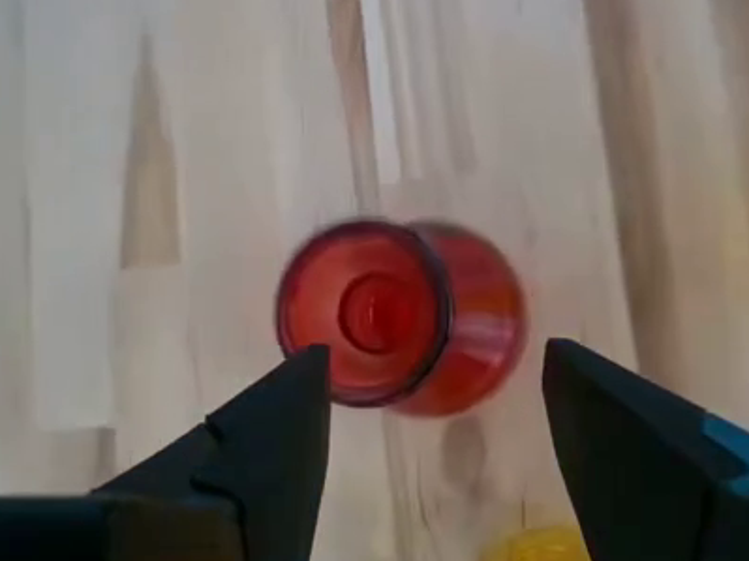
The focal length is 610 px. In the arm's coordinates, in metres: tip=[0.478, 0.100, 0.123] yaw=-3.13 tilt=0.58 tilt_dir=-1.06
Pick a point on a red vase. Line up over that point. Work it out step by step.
Red vase: pixel (400, 293)
Spot straight below the gripper: (497, 358)
Error right in the picture ~ -0.016 m
Error up in the picture ~ 0.016 m
Picture right, in the arm's axes = (cos(yaw), sin(yaw)) = (cos(-3.13), sin(-3.13)) = (-1.000, -0.012)
Picture up, in the arm's axes = (-sin(yaw), cos(yaw)) = (0.012, -1.000)
Move = error right * picture right + error up * picture up = -0.016 * (-1.000, -0.012) + 0.016 * (0.012, -1.000) = (0.016, -0.016) m
Target = tip + move = (0.478, 0.100) + (0.016, -0.016) = (0.494, 0.084) m
Distance to move = sqrt(0.016**2 + (-0.016)**2) = 0.023 m
Lined up before the move (within 0.02 m)? 0.023 >= 0.02, so no
